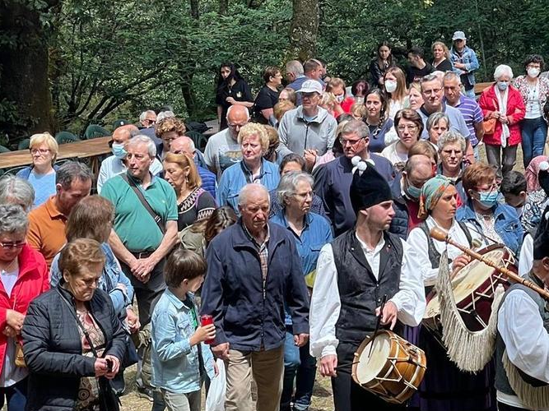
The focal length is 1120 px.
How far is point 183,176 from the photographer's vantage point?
334 inches

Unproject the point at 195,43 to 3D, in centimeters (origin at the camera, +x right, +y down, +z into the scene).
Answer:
(-157, -323, 2223)

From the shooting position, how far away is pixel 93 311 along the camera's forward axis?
579 centimetres

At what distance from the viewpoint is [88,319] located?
18.9 ft

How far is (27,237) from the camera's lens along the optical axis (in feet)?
23.0

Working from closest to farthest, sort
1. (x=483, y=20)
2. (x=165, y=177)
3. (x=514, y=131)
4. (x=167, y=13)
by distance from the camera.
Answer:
(x=165, y=177), (x=514, y=131), (x=167, y=13), (x=483, y=20)

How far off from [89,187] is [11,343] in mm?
1295

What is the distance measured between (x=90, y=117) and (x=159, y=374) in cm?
1680

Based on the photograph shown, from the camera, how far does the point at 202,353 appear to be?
6727 mm

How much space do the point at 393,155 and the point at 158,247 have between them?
2.58m

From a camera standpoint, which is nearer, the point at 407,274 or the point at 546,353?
the point at 546,353

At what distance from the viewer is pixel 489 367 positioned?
7.09m

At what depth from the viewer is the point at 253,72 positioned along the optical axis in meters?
23.6

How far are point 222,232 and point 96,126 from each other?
12518mm

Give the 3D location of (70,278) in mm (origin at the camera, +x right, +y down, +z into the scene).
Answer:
(-1030, 368, 5651)

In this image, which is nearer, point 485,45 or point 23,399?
point 23,399

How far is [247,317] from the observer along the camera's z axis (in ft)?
22.2

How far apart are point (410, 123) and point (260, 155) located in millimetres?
1474

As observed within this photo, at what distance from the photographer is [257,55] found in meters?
23.4

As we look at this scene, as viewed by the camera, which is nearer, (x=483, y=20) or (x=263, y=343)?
(x=263, y=343)

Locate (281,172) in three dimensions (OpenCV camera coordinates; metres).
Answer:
(0.05, -0.26, 8.66)

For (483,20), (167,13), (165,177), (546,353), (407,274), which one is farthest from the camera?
(483,20)

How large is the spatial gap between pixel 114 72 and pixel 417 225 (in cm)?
1557
